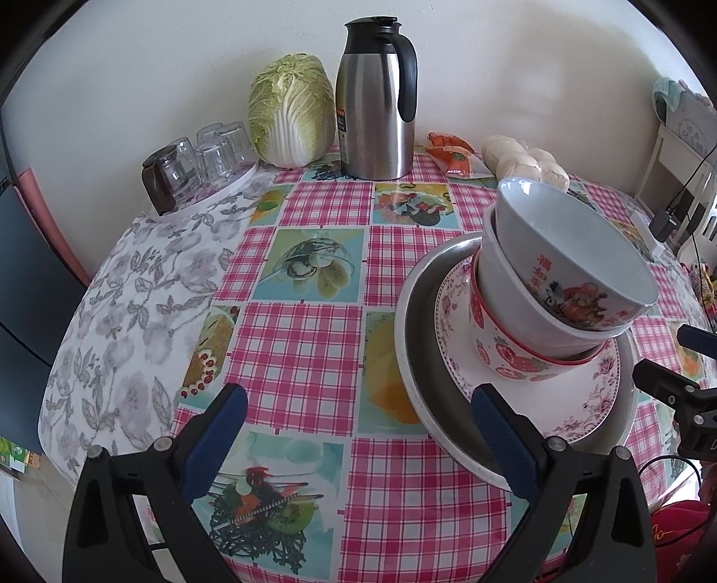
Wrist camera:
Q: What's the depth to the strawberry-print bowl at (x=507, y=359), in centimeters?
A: 14.9 cm
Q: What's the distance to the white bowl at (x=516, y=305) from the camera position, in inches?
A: 4.7 in
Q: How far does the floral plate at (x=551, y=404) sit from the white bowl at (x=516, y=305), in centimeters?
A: 11.4 cm
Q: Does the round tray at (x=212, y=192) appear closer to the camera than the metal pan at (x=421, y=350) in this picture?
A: no
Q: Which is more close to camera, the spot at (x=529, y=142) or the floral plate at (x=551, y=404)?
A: the floral plate at (x=551, y=404)
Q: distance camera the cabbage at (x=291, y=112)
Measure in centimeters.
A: 33.7 cm
